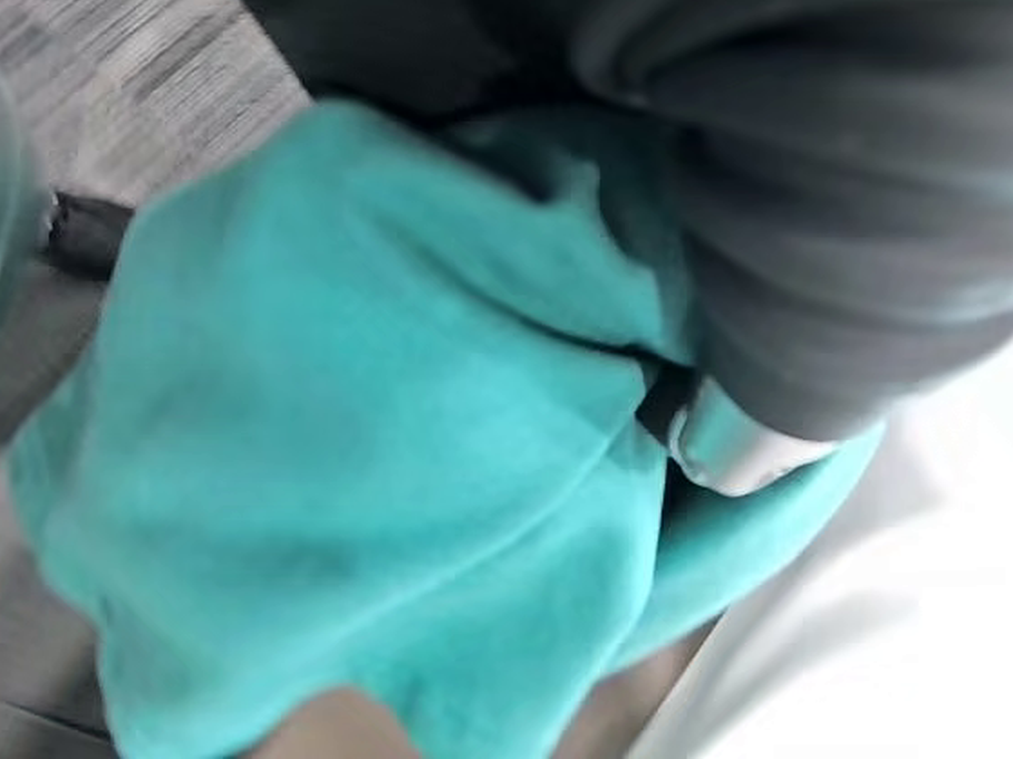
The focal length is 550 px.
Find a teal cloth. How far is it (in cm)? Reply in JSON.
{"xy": [343, 451], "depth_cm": 8.7}
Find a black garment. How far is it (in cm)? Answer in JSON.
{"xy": [899, 78], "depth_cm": 4.8}
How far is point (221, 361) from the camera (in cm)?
9.0
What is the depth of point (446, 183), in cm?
7.6
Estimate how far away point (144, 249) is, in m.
0.094
